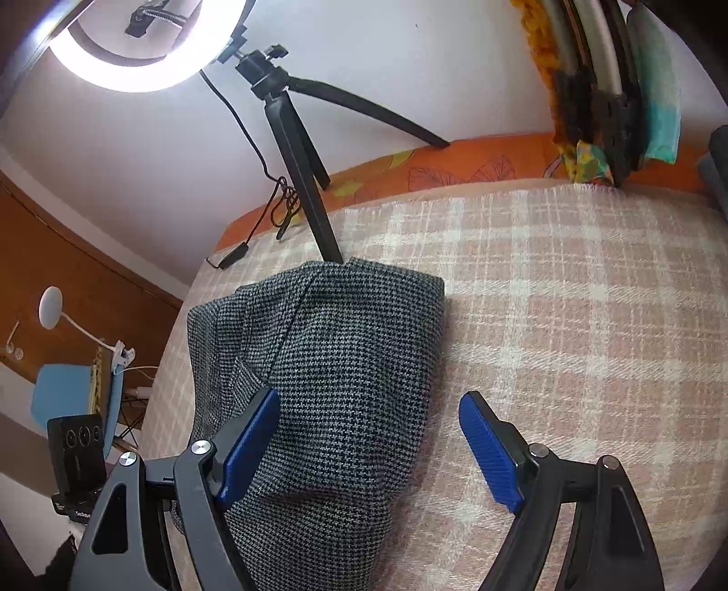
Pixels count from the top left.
Question: How far back from the spot at column 593, row 380 is the spot at column 536, row 113 along the optical axis? Reply in plain English.
Answer: 0.065 metres.

Question: How much more distant than the spot at column 575, row 294 is the spot at column 474, row 159? Reply in plain English.
Answer: Around 0.088 metres deeper.

Question: Tell me how far into the scene the spot at column 543, row 367 sits, measured from the camera. Reply in plain English.
Answer: It's 0.115 metres away.

Question: Say the depth of the spot at column 473, row 421. Reply in plain English.
Answer: Maybe 0.094 metres.

Question: What's the camera's distance to the spot at column 470, row 503? Reply in plain English.
Answer: Close to 0.105 metres.

Question: Any idea how far the spot at column 536, row 113 is from the spot at column 474, row 159? Reply in plain English.
Answer: About 0.079 metres, straight-line.

